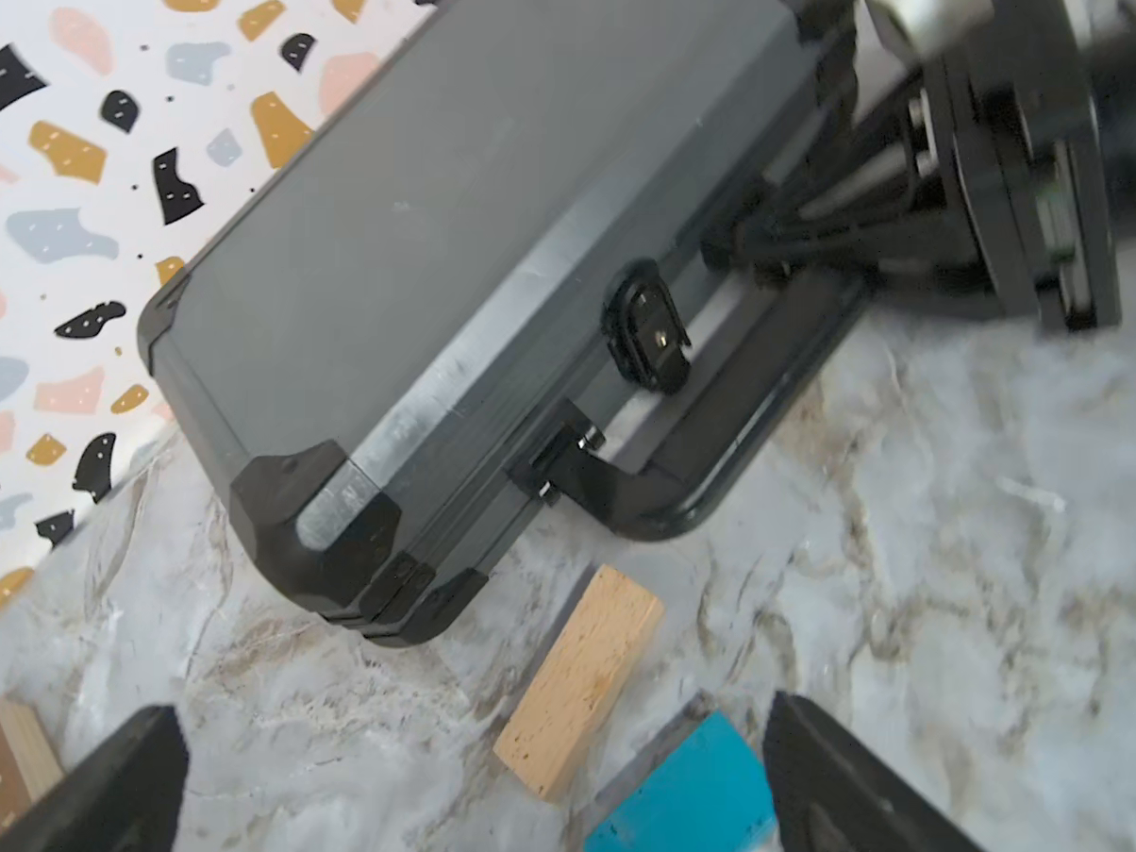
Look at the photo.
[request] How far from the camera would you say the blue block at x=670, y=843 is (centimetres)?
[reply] About 19.1 cm.
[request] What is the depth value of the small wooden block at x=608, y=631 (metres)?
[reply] About 0.230 m.
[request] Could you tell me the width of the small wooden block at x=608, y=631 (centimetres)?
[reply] About 2.8 cm.
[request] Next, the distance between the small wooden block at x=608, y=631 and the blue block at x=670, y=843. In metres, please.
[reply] About 0.061 m.
